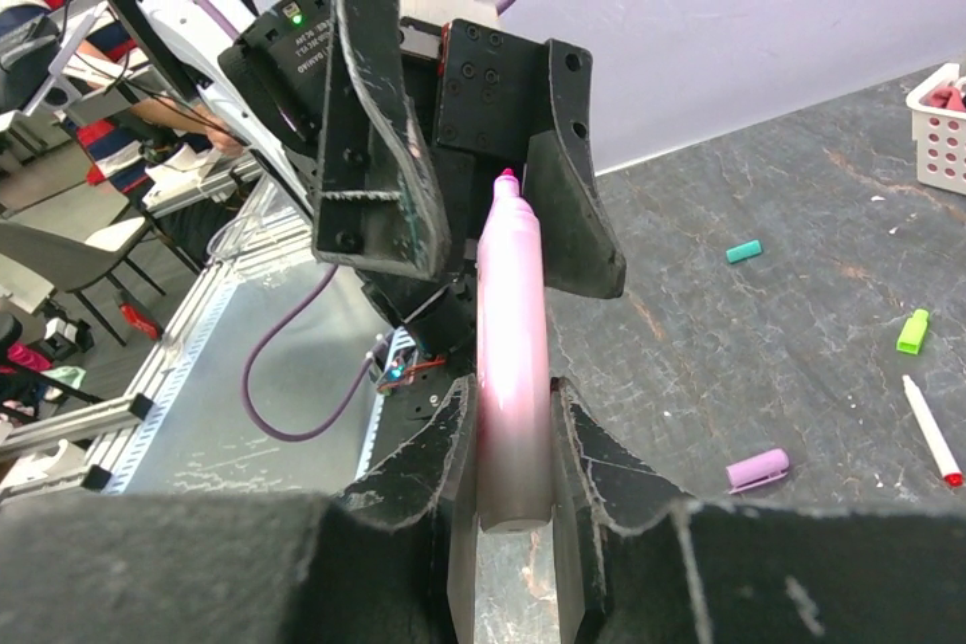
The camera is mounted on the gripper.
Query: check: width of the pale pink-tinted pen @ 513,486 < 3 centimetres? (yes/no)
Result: yes
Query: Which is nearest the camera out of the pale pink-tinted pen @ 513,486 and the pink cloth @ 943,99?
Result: the pale pink-tinted pen
